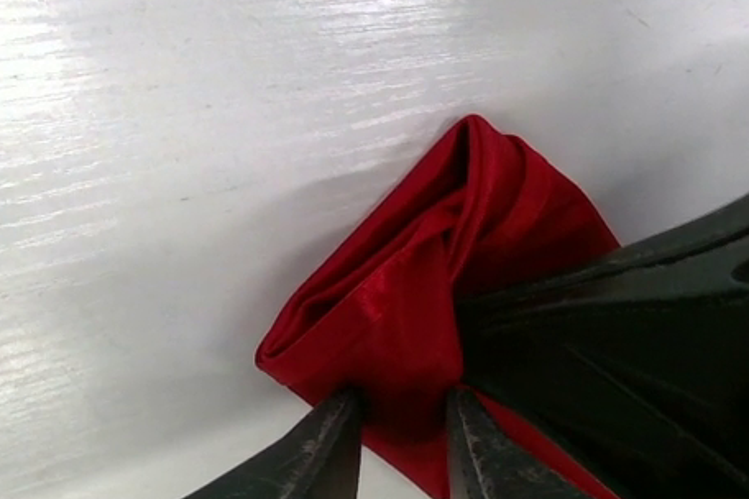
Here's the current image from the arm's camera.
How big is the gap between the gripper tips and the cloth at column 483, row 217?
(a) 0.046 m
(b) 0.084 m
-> (a)
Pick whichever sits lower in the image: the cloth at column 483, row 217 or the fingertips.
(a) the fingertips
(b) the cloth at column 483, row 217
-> (a)
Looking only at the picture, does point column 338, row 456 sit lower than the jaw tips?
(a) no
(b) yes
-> (b)
